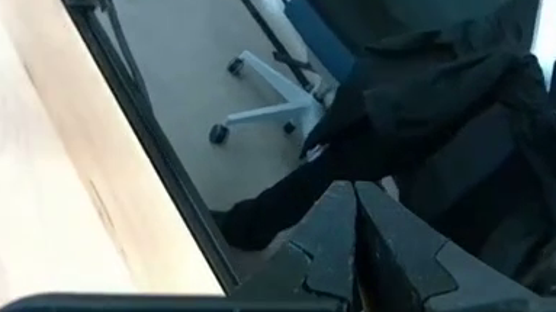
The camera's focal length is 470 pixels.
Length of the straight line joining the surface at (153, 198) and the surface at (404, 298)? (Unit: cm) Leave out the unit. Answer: 27.7
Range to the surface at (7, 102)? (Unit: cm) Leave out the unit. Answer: 30.5
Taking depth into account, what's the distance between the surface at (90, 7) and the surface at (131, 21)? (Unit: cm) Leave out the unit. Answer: 137.8
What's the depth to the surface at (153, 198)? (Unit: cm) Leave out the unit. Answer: 32.6
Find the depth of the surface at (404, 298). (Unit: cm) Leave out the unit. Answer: 6.8
